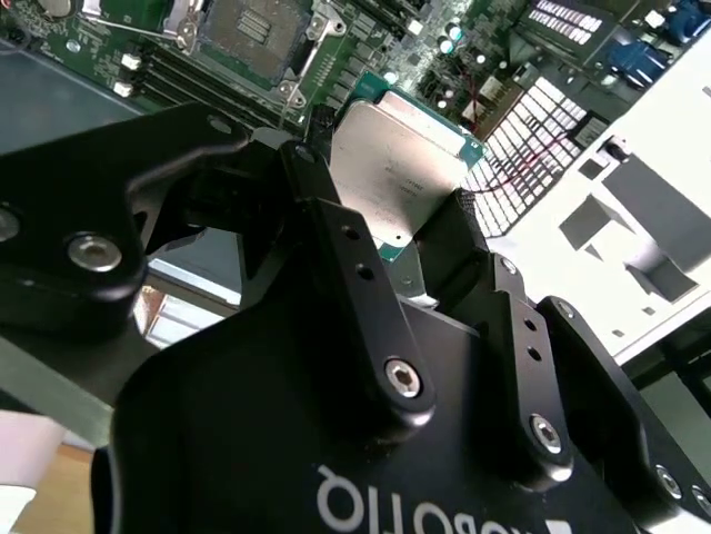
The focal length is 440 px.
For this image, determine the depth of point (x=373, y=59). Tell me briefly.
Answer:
29.7 cm or so.
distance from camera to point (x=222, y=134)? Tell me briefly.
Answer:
Around 10.4 cm.
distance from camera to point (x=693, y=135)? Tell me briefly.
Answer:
Depth: 33.9 cm.
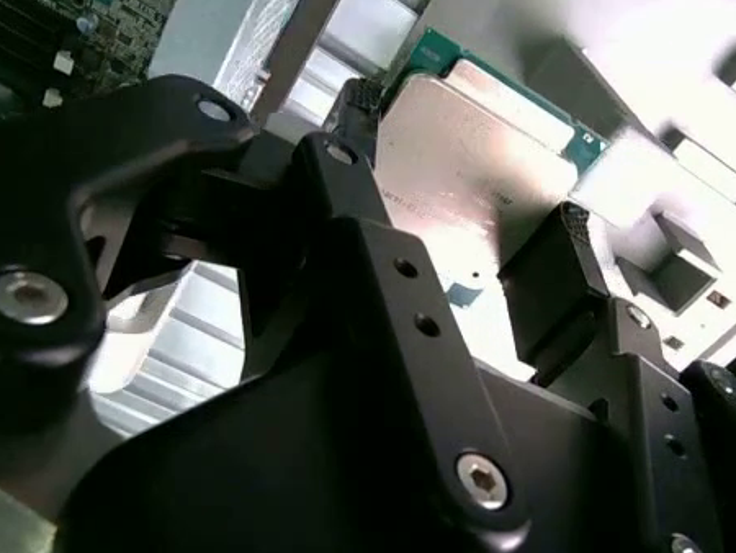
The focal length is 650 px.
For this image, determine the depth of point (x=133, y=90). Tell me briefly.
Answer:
10.5 cm or so.
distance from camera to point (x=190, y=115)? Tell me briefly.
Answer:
Around 10.7 cm.
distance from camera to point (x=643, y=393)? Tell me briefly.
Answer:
Depth: 9.8 cm.
